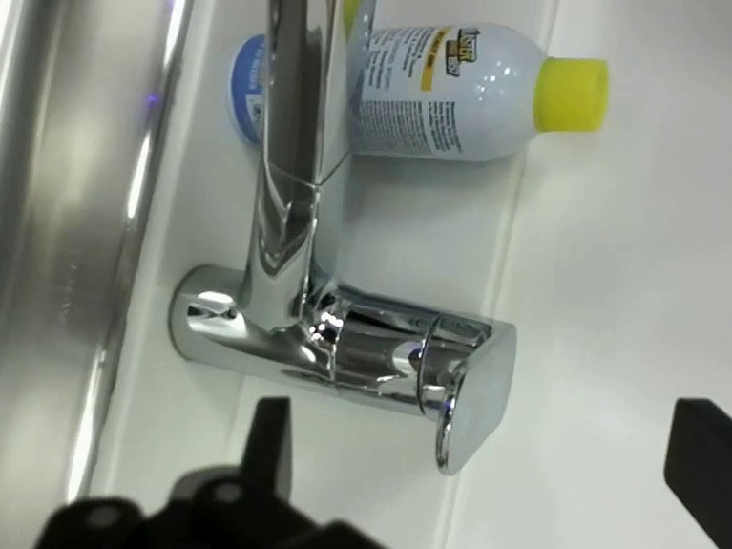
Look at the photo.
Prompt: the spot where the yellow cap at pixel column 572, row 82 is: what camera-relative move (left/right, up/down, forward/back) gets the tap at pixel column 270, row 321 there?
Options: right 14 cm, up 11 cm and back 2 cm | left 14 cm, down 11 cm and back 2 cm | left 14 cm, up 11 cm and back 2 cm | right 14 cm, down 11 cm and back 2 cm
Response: right 14 cm, up 11 cm and back 2 cm

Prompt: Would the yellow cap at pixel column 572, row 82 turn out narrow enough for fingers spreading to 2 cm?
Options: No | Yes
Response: No

